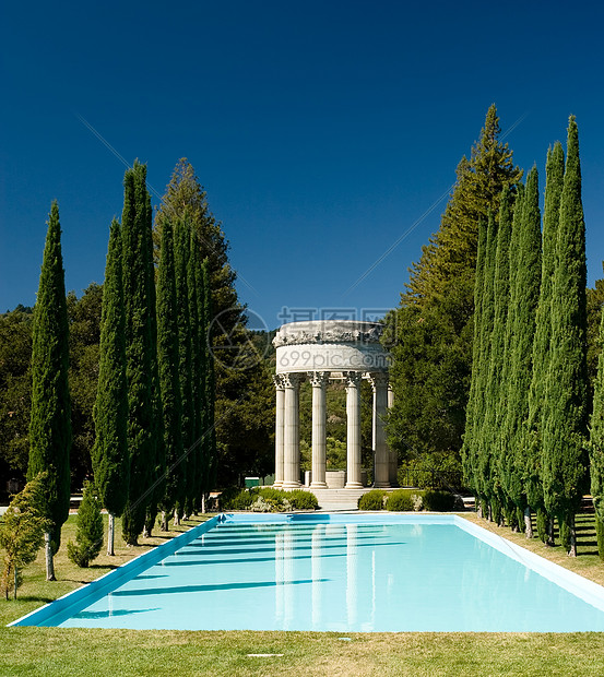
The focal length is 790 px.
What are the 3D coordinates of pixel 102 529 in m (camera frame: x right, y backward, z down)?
(-4.85, -19.08, 4.62)

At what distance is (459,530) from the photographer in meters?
32.7

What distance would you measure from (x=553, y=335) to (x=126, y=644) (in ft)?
46.3

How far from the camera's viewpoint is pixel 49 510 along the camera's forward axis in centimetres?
1695

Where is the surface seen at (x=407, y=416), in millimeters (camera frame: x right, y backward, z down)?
(5352, -39719, 3945)

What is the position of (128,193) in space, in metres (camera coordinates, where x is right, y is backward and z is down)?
(-5.57, -25.22, -4.64)

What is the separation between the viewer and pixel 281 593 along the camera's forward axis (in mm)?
17188

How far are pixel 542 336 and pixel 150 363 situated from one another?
39.0ft

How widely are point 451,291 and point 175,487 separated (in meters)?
20.2

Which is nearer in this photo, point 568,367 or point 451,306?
point 568,367

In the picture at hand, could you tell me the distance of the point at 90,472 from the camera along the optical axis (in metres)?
50.9

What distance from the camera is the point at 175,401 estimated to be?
1168 inches

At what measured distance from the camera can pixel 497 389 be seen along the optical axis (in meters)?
28.9

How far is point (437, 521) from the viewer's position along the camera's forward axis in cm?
3650

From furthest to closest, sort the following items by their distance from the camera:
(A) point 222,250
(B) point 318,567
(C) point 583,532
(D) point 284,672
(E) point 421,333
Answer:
(A) point 222,250
(E) point 421,333
(C) point 583,532
(B) point 318,567
(D) point 284,672

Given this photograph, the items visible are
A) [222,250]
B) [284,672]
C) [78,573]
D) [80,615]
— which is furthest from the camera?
[222,250]

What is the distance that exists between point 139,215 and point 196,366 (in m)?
11.4

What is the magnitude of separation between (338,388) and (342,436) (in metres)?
9.29

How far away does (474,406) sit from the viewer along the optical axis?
32938 millimetres

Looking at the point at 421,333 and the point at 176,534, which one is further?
the point at 421,333

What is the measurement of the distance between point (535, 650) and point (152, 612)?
24.0 ft

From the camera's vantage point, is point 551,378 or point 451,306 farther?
point 451,306

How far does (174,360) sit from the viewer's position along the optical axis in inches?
1184
